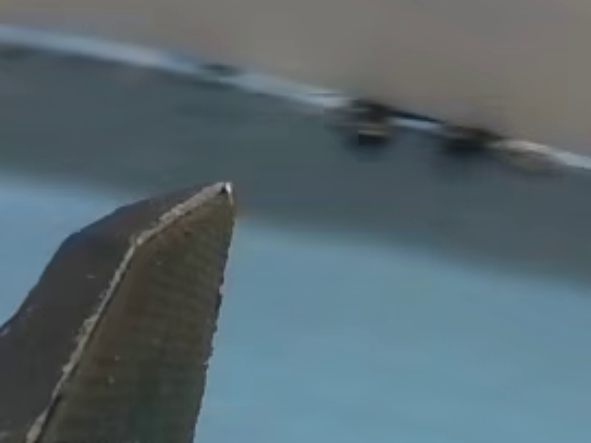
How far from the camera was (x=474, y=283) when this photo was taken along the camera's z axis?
0.439 m

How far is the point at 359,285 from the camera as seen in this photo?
1.395 feet

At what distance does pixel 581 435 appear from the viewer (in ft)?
1.033

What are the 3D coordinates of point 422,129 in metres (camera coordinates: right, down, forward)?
(0.096, -0.070, 0.644)

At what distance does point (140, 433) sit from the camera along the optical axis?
82 millimetres

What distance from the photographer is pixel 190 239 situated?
9.5 centimetres

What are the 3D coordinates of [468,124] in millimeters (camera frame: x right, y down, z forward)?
(130, -72, 635)

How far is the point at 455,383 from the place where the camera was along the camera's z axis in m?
0.344

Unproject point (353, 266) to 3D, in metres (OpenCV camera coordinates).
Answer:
(0.030, 0.023, 0.447)

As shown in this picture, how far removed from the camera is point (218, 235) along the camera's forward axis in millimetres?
105

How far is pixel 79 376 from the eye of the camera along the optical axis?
0.071 metres

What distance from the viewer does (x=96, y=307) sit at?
7.5cm
